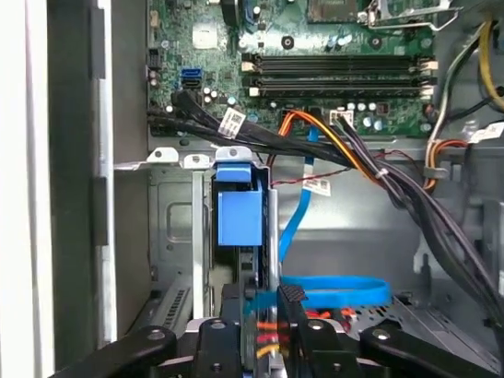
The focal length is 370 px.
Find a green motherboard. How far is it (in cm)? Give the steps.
Location: (295, 48)
Edges: (149, 35), (432, 35)
Size in pixels = 432 - 149 = 283 px
Actual size ≈ 24.3 cm
Distance = focal length × actual size / size in pixels = 370 × 24.3 / 283 = 31.8 cm
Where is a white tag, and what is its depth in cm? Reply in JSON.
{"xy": [231, 124], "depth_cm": 24.6}
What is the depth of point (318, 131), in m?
0.280
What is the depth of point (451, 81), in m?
0.309
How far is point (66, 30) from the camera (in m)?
0.160
